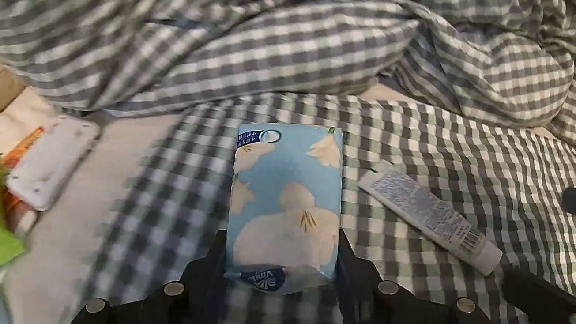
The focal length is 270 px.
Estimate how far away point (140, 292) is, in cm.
12.2
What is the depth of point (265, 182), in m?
0.11
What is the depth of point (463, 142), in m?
0.21
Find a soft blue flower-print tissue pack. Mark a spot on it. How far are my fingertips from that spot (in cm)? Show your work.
Where the fingertips would meet: at (278, 239), depth ~ 13.1 cm
Soft blue flower-print tissue pack: at (284, 201), depth ~ 10.2 cm
Forward = object depth - fingertip depth = 10.2 - 13.1 = -2.9 cm
Right of the fingertips ~ 0.2 cm
Down from the fingertips ~ -2.2 cm
Straight-line distance = sqrt(forward**2 + right**2 + down**2) = sqrt((-2.9)**2 + 0.2**2 + (-2.2)**2) = 3.6 cm
